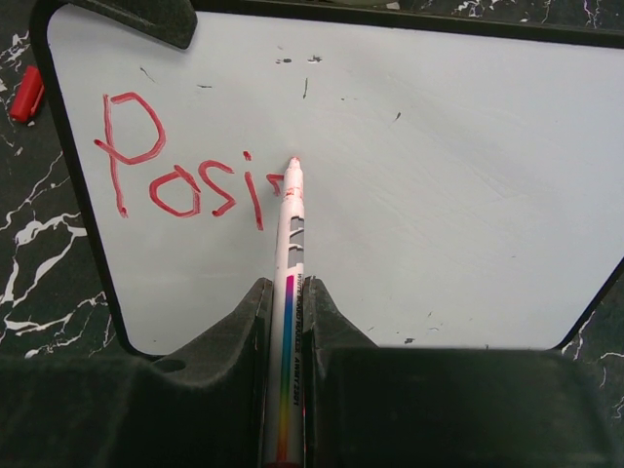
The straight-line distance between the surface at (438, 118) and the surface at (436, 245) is 7.4 centimeters.
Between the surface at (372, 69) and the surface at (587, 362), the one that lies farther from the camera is the surface at (587, 362).
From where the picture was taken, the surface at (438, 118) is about 18.3 centimeters away.
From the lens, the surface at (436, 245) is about 22.9 centimeters away.
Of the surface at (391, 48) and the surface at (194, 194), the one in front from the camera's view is the surface at (391, 48).
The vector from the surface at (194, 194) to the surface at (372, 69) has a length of 9.7 centimeters.
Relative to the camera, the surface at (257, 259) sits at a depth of 22.5 centimeters.
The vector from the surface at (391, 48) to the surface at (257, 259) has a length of 12.1 centimeters.
